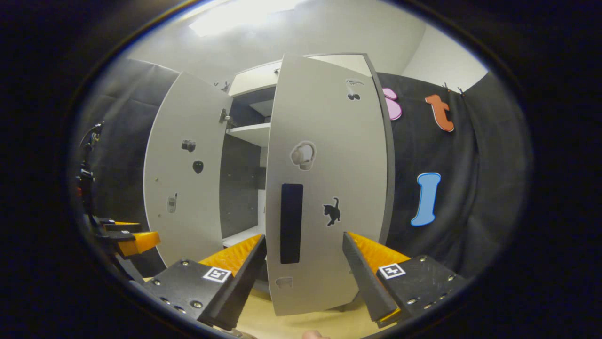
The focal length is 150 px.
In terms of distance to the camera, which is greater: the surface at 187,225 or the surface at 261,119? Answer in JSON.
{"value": "surface at 261,119"}
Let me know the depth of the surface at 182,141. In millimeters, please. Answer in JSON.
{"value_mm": 293}
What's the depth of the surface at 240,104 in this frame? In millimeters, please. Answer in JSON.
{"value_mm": 495}
